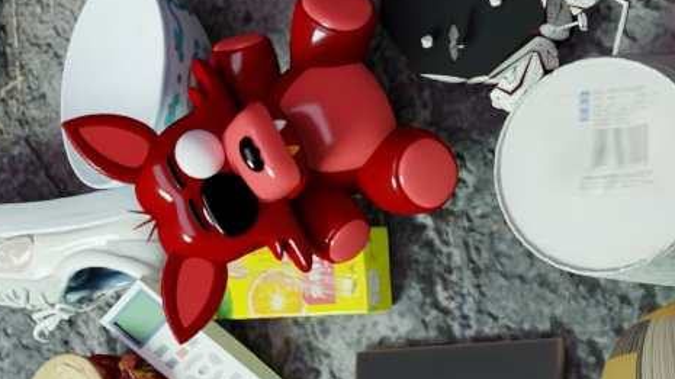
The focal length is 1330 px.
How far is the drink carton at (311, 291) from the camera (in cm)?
89.6
